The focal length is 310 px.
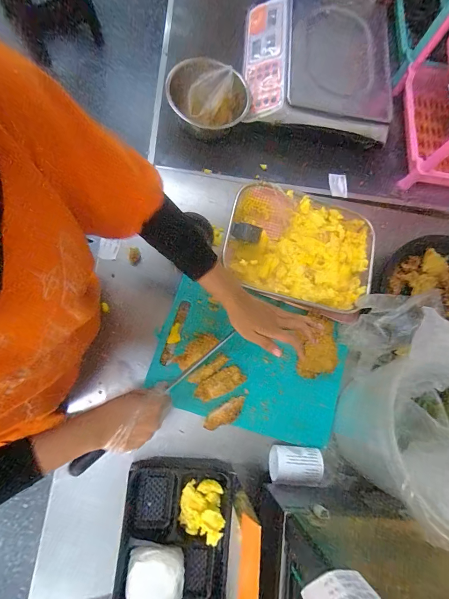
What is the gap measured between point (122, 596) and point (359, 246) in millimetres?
717

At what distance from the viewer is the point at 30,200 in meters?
0.243

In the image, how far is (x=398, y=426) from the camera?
1.273 ft

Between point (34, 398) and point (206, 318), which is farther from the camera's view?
point (206, 318)

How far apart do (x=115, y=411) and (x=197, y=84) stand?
651 mm

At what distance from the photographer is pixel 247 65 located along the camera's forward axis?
70.2 centimetres

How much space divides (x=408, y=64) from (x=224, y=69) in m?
0.510

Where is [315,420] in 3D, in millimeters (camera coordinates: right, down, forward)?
(166, 220, 564)

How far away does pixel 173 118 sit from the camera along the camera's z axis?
2.363ft

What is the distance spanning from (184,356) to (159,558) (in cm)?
30.3

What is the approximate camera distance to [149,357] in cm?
56.3

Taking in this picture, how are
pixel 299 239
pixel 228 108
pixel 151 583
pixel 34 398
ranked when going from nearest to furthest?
pixel 34 398
pixel 151 583
pixel 299 239
pixel 228 108

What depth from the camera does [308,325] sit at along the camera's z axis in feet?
1.616

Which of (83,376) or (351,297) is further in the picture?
(351,297)

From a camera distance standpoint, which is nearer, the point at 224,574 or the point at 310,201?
the point at 224,574

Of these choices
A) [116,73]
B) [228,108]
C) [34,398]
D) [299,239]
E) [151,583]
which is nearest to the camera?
[34,398]

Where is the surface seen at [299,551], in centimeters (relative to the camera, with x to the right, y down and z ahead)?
(10.1, 34.0, 41.6)

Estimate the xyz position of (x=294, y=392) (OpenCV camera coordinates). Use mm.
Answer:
(132, 175, 578)

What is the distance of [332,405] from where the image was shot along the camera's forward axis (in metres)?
0.566

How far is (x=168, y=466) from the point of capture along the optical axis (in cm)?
52.3

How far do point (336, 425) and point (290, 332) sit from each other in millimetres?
205

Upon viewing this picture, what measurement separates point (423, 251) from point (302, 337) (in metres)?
0.350

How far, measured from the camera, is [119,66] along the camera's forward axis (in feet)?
4.135
